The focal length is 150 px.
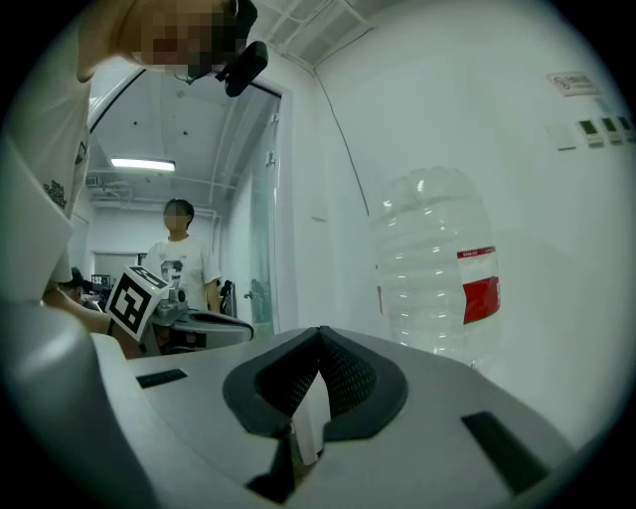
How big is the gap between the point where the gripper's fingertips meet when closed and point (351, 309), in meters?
0.587

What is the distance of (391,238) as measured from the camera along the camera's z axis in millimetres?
252

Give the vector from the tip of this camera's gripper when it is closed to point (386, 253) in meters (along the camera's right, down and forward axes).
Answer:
(0.132, -0.055, 0.158)

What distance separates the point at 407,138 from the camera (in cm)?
43.7

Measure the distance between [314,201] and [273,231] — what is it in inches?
10.23

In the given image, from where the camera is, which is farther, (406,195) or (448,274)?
(406,195)

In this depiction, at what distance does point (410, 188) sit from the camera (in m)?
0.210

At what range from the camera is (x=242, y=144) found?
2.087 metres

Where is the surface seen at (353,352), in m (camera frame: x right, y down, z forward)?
(0.018, 0.052, 0.071)

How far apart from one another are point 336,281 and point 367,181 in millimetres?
474

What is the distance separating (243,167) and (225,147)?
56.3 centimetres

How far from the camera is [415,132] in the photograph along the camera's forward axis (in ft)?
1.348

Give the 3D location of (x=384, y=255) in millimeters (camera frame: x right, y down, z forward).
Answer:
(123, 4, 269)

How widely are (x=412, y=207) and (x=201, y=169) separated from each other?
3.799m

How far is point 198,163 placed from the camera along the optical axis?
2249 mm

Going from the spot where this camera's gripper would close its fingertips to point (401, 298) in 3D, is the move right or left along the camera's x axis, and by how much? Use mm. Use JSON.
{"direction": "right", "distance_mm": 149}

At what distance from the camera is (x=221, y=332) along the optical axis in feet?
0.518

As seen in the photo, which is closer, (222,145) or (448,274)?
(448,274)

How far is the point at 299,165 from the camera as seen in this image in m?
0.684

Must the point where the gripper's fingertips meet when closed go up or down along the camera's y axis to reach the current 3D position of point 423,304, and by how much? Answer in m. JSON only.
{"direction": "down", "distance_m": 0.024}

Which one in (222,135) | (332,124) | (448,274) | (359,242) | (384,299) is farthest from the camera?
(222,135)

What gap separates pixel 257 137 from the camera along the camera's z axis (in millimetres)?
2049

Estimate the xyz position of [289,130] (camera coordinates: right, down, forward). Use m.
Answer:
(-0.158, -0.674, 0.678)

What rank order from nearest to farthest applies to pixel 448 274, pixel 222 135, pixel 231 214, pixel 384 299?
pixel 448 274 → pixel 384 299 → pixel 222 135 → pixel 231 214

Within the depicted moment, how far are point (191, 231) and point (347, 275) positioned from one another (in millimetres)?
4183

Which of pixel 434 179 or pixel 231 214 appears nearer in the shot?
pixel 434 179

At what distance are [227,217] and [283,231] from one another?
3.789 meters
